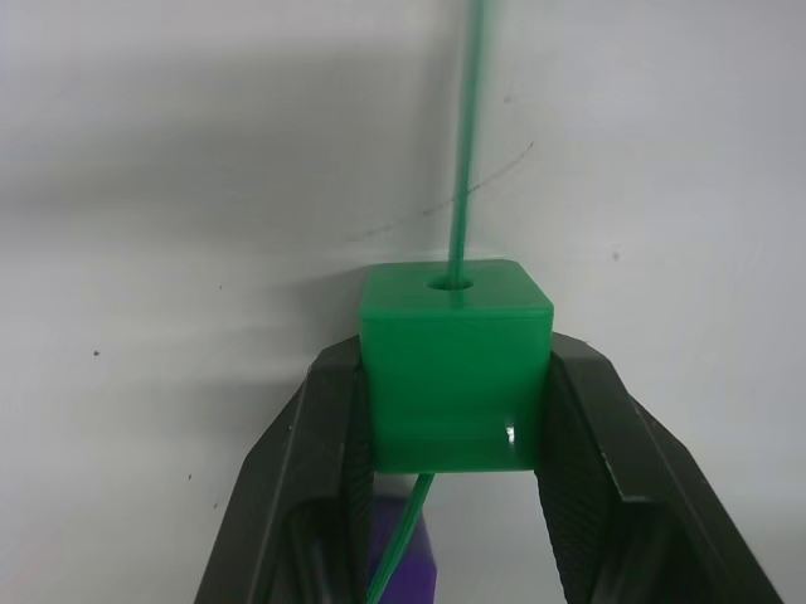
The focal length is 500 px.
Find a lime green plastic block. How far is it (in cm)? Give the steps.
Position in the image: (455, 359)
Edge pixels: (365, 369), (546, 363)
Span in the image = √((546 - 365)² + (369 - 363)²) = 181 px
Physical span ≈ 2.7 cm
Distance from the camera = focal length × physical span / span in the image = 500 × 2.7 / 181 = 7.5 cm
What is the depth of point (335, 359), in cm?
7.8
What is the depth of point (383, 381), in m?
0.075
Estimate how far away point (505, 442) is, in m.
0.079
